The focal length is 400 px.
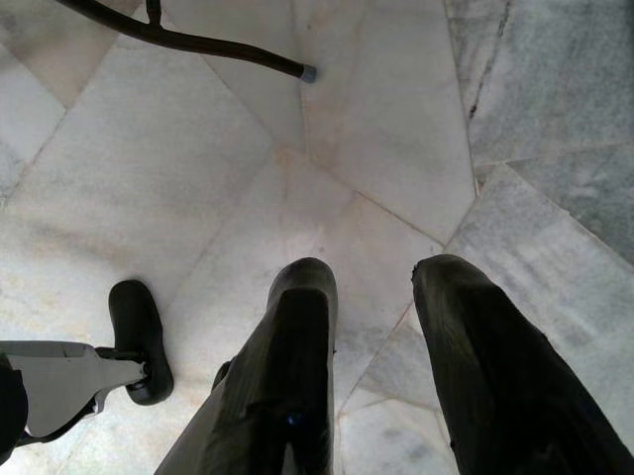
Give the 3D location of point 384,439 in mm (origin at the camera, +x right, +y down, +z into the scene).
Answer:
(105, 333, 643)

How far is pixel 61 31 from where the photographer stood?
26.50 inches

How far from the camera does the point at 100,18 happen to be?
0.467 meters

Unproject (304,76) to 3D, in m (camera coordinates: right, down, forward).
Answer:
(-0.024, -0.250, 0.644)

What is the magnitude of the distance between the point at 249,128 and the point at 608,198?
59.2 cm

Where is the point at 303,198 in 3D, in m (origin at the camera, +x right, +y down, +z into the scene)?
(-0.025, -0.055, 0.654)

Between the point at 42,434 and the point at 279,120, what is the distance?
20.01 inches

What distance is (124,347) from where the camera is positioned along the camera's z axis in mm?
612

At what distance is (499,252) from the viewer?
0.647m

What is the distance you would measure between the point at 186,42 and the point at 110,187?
27.9 cm

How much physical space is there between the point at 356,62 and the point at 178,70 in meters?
0.294

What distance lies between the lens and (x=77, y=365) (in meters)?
0.430

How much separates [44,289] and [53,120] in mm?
284

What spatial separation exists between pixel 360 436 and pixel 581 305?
41.4cm

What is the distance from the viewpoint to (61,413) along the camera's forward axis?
0.401 meters

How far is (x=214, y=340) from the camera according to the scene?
2.138 ft

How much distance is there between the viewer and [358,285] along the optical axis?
64.9 cm

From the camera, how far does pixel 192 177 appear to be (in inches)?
25.99
